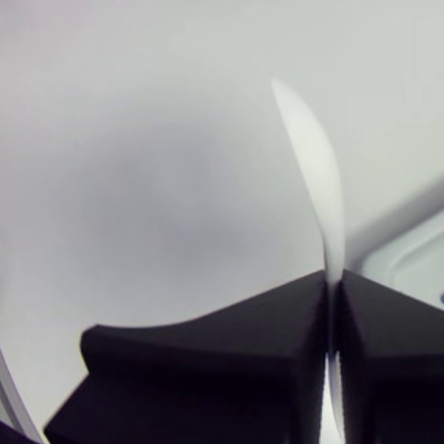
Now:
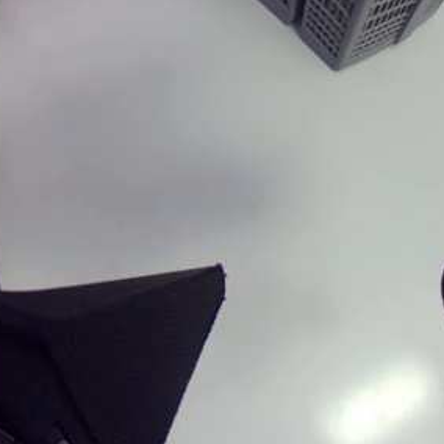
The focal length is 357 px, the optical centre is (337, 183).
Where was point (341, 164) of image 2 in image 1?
[231, 42]
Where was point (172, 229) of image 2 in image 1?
[91, 100]
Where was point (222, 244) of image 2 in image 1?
[124, 107]
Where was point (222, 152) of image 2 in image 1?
[138, 43]
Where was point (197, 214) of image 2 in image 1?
[110, 88]
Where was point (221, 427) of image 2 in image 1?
[97, 276]
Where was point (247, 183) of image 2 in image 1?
[152, 61]
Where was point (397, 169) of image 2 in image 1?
[284, 43]
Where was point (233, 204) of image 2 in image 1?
[138, 77]
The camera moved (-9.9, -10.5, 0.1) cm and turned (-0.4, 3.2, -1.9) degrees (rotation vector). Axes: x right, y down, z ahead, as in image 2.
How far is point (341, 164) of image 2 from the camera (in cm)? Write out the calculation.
Same point in image 1: (231, 42)
Lens distortion: too large to triangulate
Depth by eye: about 25.6 cm
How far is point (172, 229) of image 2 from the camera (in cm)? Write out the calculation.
Same point in image 1: (91, 100)
Lens distortion: too large to triangulate
Depth by eye: about 21.9 cm
